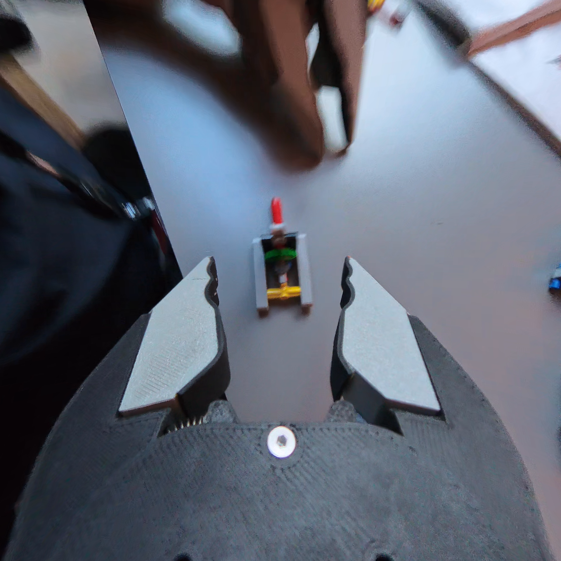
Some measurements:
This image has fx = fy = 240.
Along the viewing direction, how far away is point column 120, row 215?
approximately 0.20 metres
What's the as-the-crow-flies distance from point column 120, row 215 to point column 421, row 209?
approximately 0.25 metres
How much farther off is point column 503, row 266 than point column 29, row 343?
approximately 0.05 metres
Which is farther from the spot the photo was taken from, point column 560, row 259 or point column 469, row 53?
point column 469, row 53
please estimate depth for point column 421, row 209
approximately 0.19 metres
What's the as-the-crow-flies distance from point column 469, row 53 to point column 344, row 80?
approximately 0.17 metres
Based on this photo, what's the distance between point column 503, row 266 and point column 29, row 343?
approximately 0.32 metres
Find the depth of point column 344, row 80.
approximately 0.17 metres
